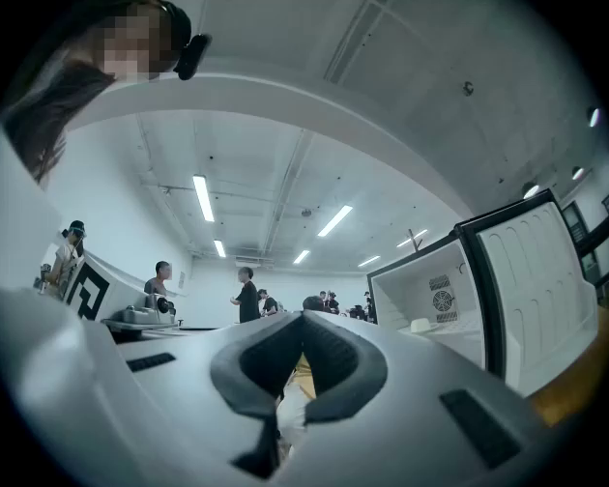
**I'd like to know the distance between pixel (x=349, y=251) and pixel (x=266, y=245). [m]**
3.10 m

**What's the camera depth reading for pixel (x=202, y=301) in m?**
4.17 m

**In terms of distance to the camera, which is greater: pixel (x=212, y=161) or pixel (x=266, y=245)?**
Pixel (x=266, y=245)

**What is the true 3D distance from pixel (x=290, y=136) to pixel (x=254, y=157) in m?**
0.69 m

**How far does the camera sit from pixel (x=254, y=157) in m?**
2.16 m

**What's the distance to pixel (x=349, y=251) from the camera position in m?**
5.47 m

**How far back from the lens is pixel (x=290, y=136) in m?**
1.91 m

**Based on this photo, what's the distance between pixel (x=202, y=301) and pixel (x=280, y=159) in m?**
4.96 m

